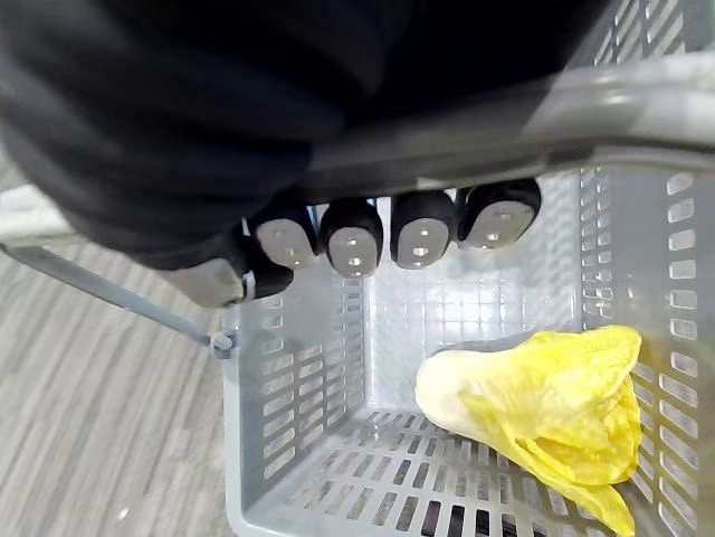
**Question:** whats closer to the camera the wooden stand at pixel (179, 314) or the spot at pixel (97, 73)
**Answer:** No wooden stand in this image

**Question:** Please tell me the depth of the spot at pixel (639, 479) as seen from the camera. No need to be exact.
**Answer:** 20 cm

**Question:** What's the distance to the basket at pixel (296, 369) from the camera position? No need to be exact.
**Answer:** 26 cm

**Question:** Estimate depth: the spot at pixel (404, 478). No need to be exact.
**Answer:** 24 cm

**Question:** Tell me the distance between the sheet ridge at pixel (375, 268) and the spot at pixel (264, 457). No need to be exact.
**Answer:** No sheet ridge visible

